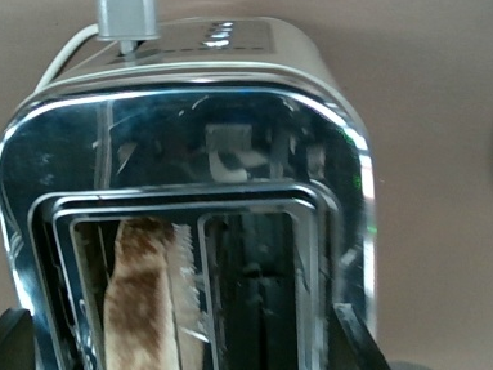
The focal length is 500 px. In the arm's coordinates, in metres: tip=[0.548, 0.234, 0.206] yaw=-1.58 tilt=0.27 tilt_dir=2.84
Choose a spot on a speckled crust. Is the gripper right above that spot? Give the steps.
Speckled crust: pixel (139, 321)
Where the gripper would land: (197, 252)
Gap right in the image ~ -0.016 m
Gap up in the image ~ -0.006 m
Image right, in the arm's axes = (cos(yaw), sin(yaw)) = (cos(-1.58), sin(-1.58)) = (-0.009, -1.000)
Image up, in the arm's axes = (-sin(yaw), cos(yaw)) = (1.000, -0.009)
Move = gap right * image right + gap up * image up = -0.016 * (-0.009, -1.000) + (-0.006) * (1.000, -0.009) = (-0.006, 0.016) m
Target = tip + move = (0.548, 0.234) + (-0.006, 0.016) = (0.542, 0.250) m
Distance to move = sqrt((-0.006)**2 + 0.016**2) = 0.017 m
Lined up (within 0.02 m)? 0.017 < 0.02, so yes
